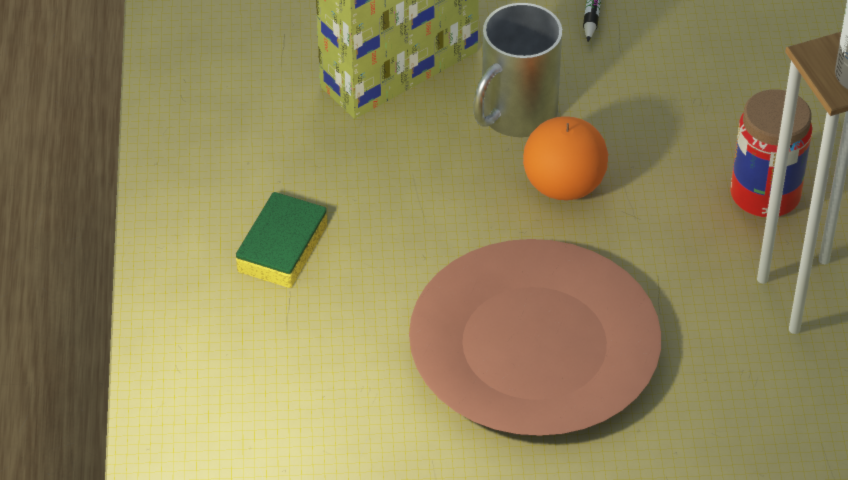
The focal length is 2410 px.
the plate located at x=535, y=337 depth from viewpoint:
2.29 m
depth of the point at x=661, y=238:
2.37 m
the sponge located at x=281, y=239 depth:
2.34 m
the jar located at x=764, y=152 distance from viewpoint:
2.32 m
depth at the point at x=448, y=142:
2.46 m
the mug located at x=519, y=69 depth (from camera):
2.39 m
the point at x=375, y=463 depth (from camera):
2.20 m
